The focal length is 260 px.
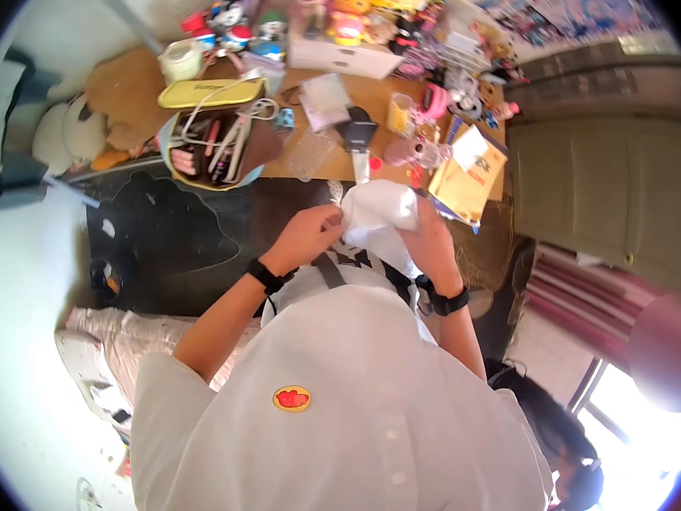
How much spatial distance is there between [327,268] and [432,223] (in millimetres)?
205

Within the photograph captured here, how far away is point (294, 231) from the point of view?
396 mm

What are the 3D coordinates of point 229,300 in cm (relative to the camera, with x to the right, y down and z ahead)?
(-16.4, 6.7, 36.0)

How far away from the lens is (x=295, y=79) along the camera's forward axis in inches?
20.57

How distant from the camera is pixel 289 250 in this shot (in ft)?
1.30

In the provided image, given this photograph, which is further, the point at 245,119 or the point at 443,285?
the point at 245,119

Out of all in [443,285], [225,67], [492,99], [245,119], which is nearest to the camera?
[443,285]

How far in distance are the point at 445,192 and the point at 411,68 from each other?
35.8cm

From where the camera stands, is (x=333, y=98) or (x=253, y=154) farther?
(x=333, y=98)

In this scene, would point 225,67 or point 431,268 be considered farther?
point 225,67

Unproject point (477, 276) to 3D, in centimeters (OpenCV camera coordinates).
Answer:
(99.3, 15.2, 170.3)

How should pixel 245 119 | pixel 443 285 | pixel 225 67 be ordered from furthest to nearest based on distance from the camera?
1. pixel 225 67
2. pixel 245 119
3. pixel 443 285

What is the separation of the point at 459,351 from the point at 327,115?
0.58 metres

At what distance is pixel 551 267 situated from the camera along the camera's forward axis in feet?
4.80

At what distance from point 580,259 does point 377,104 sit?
155.7 cm

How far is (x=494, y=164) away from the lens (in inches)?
26.98

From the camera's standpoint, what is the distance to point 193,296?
1.31m

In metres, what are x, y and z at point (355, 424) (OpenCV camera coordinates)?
(0.012, 0.133, 0.175)

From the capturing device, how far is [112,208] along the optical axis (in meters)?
1.05

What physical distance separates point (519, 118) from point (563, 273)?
3.650ft

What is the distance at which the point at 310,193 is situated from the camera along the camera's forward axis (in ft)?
2.79

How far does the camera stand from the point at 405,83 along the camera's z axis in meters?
0.57

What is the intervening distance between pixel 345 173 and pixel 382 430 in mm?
571
